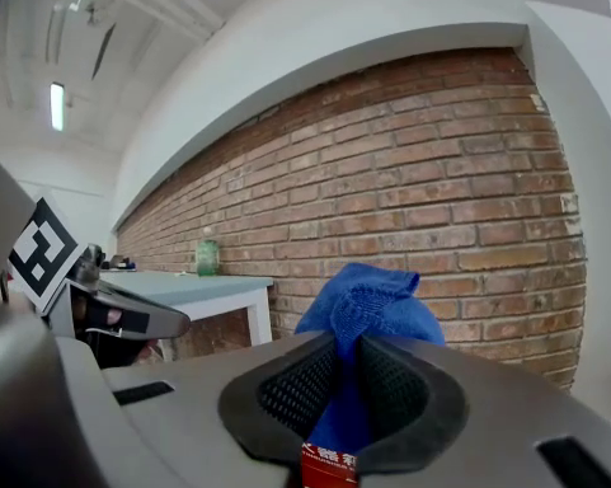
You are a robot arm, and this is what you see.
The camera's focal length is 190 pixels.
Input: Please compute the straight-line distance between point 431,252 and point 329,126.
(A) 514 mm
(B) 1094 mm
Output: A
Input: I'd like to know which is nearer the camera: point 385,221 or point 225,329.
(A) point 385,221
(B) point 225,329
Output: A
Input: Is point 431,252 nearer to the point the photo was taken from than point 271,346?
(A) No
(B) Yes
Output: A
